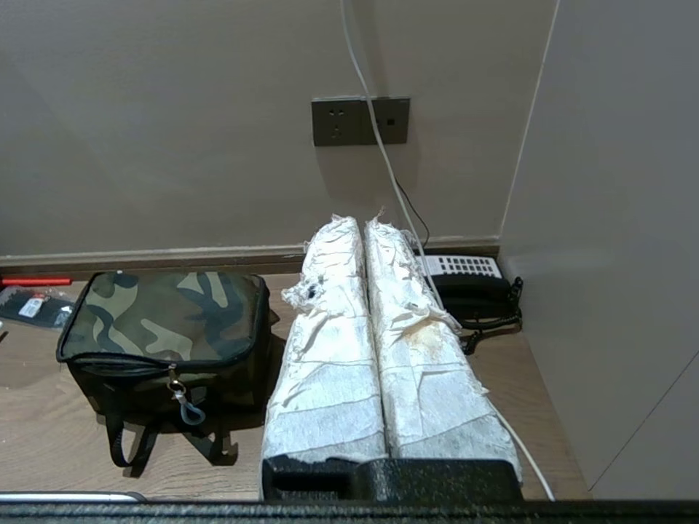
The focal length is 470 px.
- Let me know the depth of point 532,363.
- 90.8 cm
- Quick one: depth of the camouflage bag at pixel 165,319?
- 75.2 cm
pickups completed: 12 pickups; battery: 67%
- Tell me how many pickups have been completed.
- 12 pickups have been completed.
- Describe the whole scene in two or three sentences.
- Two gripper fingers wrapped in worn white material reach out over a wood-look floor toward a plain wall. A camouflage bag sits to the left, and a black device with a coiled cord is partly hidden on the right. A white cable hangs down in front of a dark outlet on the wall.
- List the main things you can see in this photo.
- I can see a camouflage bag, a dark wall outlet, a white cable, a black device with a cord, a red item, a plastic packet and two gripper fingers wrapped in white material.
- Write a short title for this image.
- Gripper near a floor corner
